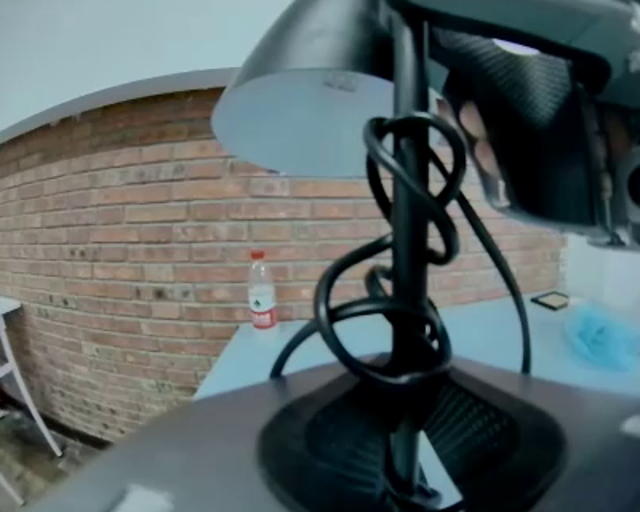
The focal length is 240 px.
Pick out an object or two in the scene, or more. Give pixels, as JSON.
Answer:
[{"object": "stem", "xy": [410, 296]}, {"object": "shade", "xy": [325, 100]}]

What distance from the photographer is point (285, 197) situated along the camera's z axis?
677 mm

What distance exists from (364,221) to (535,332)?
1.873ft

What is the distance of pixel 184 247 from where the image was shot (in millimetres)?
713

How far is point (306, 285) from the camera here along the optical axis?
0.717 m

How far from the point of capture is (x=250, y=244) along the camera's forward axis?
2.307ft

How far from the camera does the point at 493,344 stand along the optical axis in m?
0.461

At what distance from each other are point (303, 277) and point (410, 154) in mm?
657

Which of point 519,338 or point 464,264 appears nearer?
point 519,338

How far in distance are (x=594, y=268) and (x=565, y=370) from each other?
2.014ft

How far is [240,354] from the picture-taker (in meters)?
0.573

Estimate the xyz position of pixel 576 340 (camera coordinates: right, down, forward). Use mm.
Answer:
(543, 207, 325)

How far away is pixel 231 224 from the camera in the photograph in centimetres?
69.6

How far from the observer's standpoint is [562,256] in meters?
0.662

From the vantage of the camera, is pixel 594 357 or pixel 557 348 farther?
pixel 557 348

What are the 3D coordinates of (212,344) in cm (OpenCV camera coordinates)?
(-34.7, 27.6, 76.0)

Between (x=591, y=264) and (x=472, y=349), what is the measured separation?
0.693m

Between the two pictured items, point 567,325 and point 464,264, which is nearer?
point 567,325
